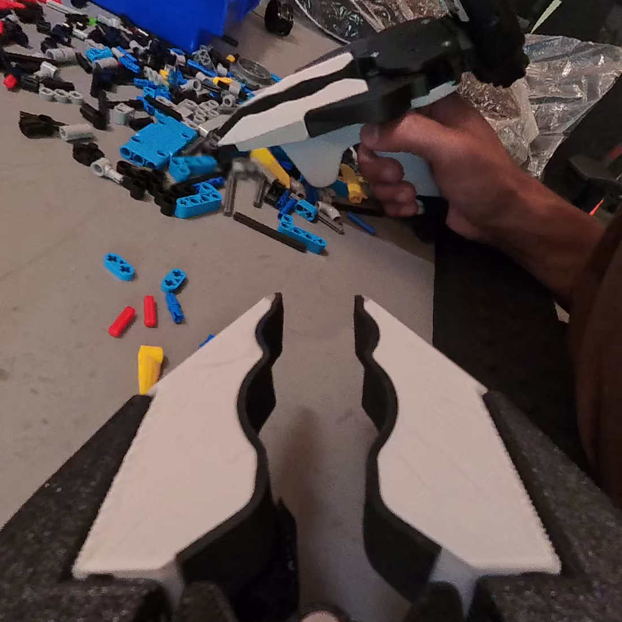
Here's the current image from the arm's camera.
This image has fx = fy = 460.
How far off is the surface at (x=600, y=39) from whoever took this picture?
Somewhere near 1164mm.

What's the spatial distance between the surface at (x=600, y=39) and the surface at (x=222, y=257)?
I'd say 1349mm.

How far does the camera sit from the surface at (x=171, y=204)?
Its depth is about 259mm.

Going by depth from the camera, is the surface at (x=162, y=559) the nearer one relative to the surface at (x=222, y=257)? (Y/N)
Y.

